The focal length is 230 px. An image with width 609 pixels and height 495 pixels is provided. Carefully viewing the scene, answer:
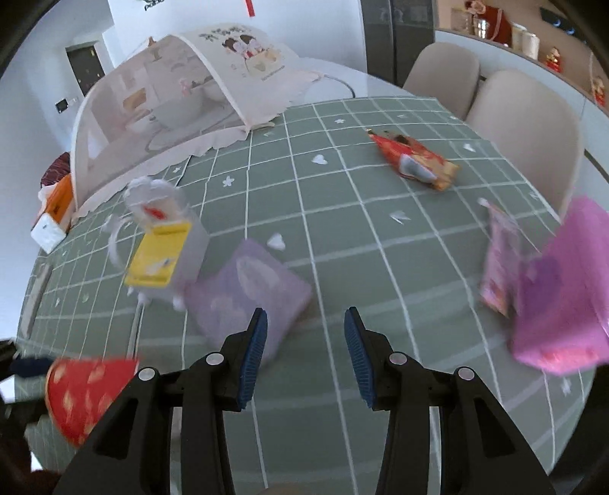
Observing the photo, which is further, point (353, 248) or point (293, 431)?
point (353, 248)

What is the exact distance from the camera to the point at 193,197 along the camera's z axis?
237 millimetres

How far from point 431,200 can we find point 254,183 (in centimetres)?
17.3

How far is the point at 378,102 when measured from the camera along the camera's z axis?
0.319 metres

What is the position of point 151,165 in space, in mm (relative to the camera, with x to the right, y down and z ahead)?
(-254, -149, 307)

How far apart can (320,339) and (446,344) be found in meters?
0.080

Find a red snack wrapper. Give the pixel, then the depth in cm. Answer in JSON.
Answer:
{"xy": [415, 160], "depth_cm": 17.7}

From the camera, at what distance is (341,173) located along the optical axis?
21.8 centimetres

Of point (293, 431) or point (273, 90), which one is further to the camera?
point (273, 90)

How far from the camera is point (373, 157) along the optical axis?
0.751 feet

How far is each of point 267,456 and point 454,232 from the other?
0.677 ft

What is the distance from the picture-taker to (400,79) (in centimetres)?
115.2

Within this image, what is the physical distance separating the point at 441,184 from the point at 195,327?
0.230 metres

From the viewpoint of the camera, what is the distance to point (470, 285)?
0.136 meters

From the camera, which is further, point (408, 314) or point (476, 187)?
point (476, 187)

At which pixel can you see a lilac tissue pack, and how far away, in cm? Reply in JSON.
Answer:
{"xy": [247, 293], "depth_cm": 16.1}

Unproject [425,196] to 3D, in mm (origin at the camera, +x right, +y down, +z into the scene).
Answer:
(108, -53, 187)

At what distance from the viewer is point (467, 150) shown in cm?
22.4

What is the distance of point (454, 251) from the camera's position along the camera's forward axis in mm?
153
